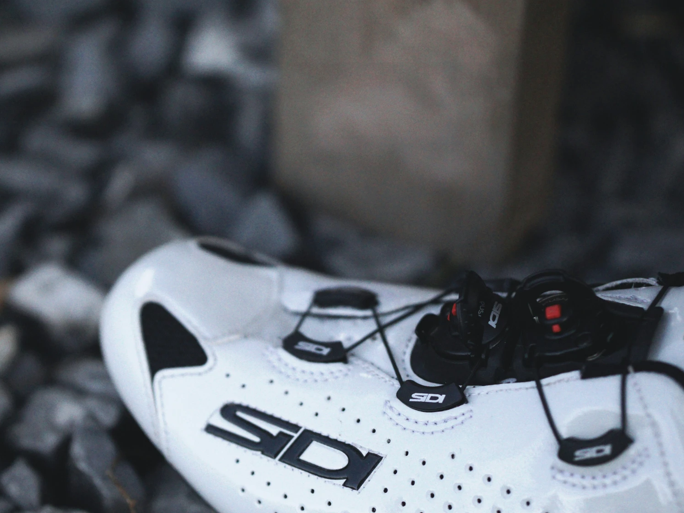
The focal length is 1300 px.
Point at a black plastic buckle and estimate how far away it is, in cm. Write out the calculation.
Pixel: (430, 396)
Edge pixels: (397, 394), (467, 400)
Size in pixels = √((467 − 397)² + (400 − 394)²) = 70 px
True size ≈ 2.1 cm
Depth = focal length × true size / size in pixels = 1300 × 2.1 / 70 = 39.0 cm
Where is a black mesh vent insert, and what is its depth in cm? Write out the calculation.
Pixel: (168, 340)
Edge pixels: (141, 308), (190, 366)
Size in pixels = √((190 − 141)² + (366 − 308)²) = 76 px
True size ≈ 2.5 cm
Depth = focal length × true size / size in pixels = 1300 × 2.5 / 76 = 42.8 cm
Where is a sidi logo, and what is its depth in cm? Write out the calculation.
Pixel: (292, 443)
Edge pixels: (208, 424), (372, 471)
Size in pixels = √((372 − 208)² + (471 − 424)²) = 171 px
True size ≈ 5.1 cm
Depth = focal length × true size / size in pixels = 1300 × 5.1 / 171 = 38.8 cm
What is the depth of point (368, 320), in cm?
42.3
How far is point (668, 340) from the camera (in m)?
0.36
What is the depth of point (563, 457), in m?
0.35
